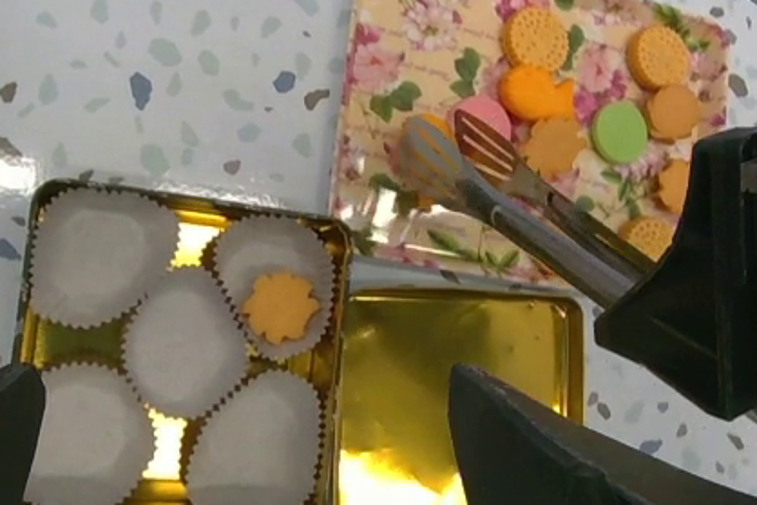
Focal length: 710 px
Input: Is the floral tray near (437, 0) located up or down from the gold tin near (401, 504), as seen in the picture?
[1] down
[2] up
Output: [2] up
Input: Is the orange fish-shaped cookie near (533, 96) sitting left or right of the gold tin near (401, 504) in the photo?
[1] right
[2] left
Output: [1] right
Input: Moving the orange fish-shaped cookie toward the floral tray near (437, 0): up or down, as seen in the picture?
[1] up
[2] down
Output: [1] up
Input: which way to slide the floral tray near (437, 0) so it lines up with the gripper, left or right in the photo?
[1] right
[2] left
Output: [2] left
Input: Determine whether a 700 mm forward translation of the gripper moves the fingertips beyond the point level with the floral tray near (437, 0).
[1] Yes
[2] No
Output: [1] Yes
